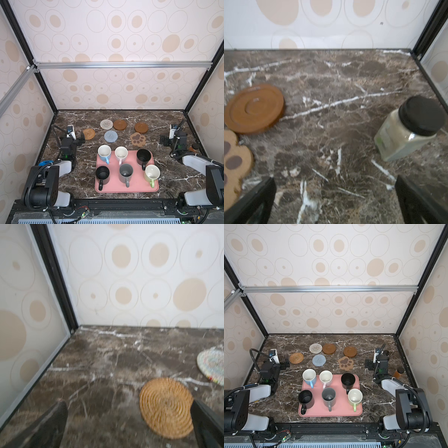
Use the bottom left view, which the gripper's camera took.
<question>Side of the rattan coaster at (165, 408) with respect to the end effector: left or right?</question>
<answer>right</answer>
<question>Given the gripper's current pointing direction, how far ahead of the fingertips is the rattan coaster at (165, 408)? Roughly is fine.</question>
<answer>9 centimetres</answer>
